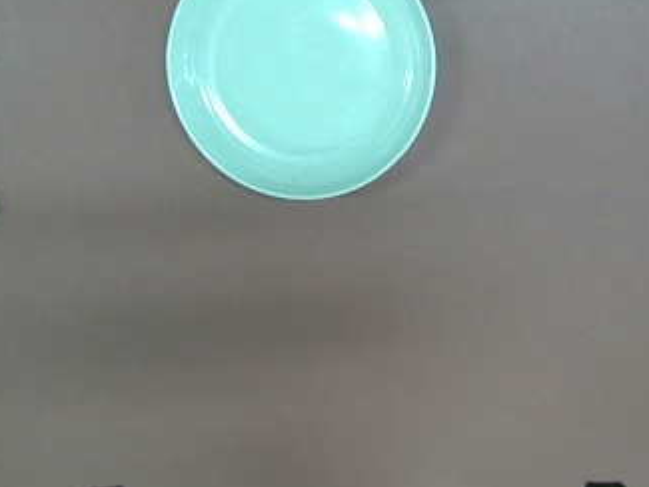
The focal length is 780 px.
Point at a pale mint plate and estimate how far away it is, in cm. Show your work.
Pixel: (298, 38)
Endpoints: (168, 62), (434, 62)
Span in the image = 434 - 168 = 266 px
Physical span ≈ 19.6 cm
Distance from the camera = focal length × physical span / span in the image = 780 × 19.6 / 266 = 57.5 cm
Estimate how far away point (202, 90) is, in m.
0.585
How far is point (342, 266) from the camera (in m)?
0.620
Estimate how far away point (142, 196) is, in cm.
61.3
